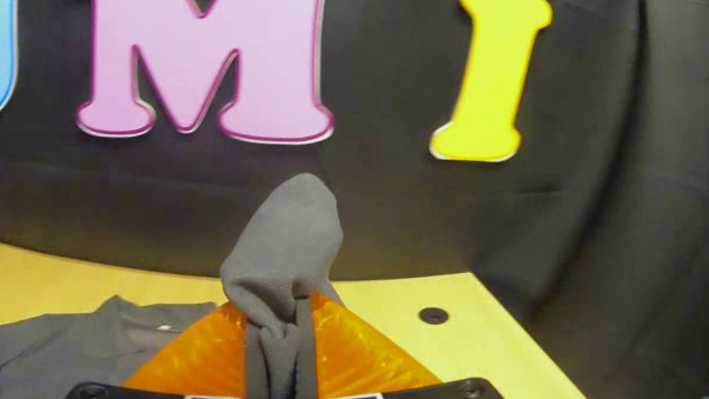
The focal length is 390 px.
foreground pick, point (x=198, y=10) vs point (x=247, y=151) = point (x=198, y=10)
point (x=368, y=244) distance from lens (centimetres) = 67.6
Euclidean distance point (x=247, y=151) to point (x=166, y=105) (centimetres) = 13.8
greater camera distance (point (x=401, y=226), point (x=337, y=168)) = point (x=401, y=226)
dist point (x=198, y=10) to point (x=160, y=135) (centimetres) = 20.9
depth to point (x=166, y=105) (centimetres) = 45.0
